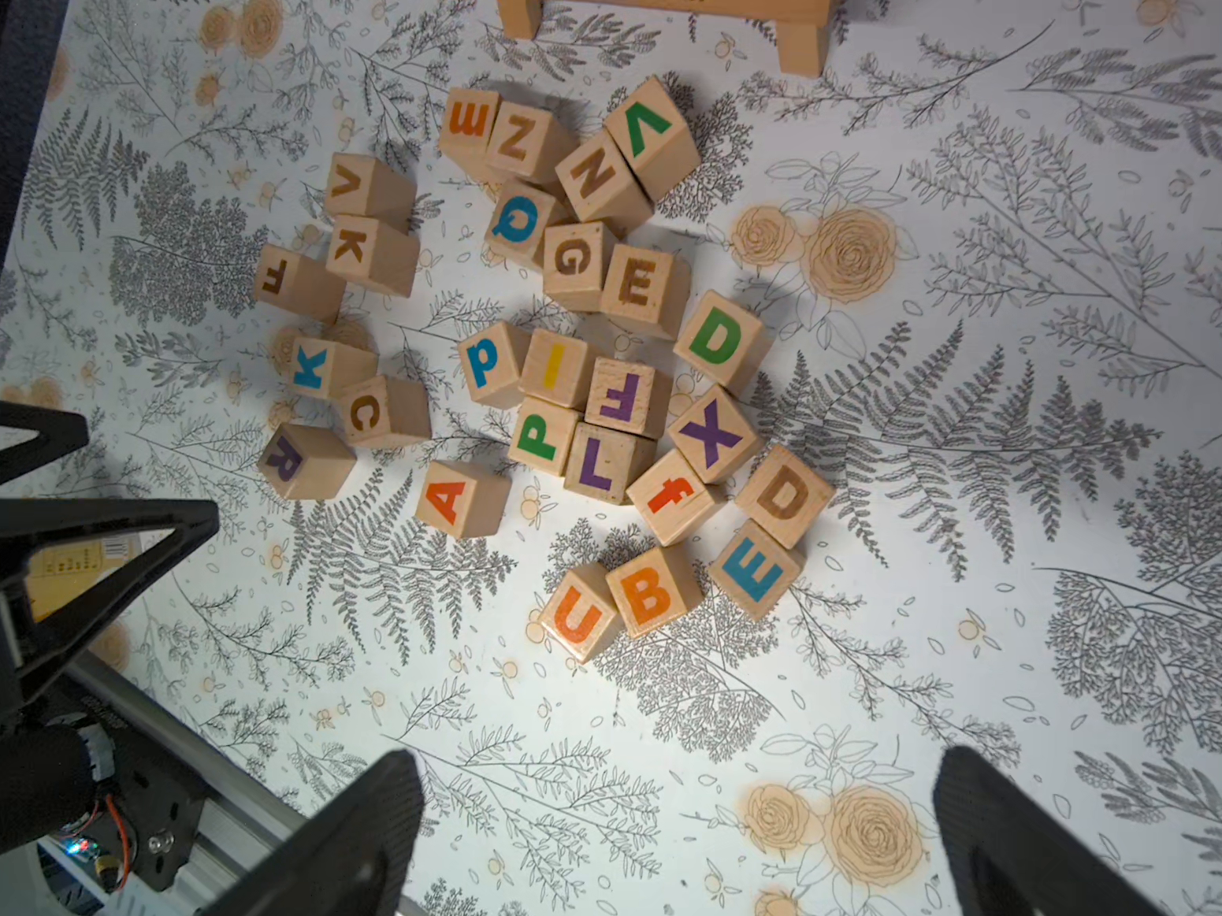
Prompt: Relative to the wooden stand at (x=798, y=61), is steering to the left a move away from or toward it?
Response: away from

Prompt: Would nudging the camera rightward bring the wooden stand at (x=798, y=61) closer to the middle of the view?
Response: yes

